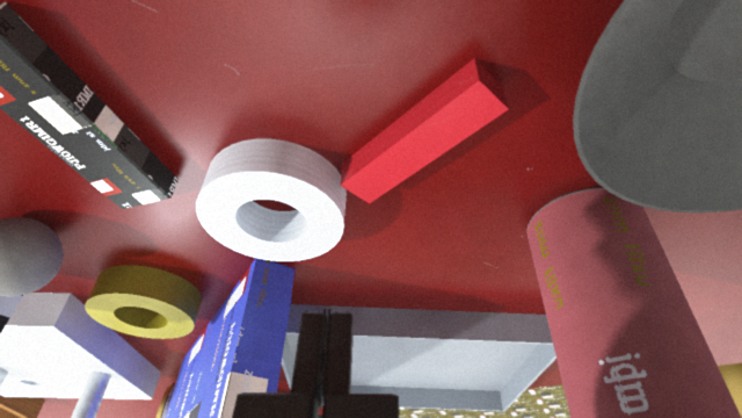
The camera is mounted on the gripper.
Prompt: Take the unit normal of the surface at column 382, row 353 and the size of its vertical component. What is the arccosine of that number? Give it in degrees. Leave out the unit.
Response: 0

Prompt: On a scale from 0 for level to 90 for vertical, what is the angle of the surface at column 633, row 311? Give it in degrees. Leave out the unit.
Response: 90

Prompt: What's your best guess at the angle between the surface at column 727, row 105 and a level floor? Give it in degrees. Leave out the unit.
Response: 38

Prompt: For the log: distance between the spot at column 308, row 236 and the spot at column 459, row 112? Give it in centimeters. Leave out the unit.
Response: 9

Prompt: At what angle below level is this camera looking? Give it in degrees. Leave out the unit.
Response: 39

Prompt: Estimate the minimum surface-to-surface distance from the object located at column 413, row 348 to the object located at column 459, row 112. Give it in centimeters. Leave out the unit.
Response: 13

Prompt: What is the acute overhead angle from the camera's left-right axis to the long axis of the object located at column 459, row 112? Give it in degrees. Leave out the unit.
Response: 47

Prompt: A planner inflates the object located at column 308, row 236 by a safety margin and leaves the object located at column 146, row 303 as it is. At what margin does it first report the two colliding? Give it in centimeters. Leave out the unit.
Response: 8

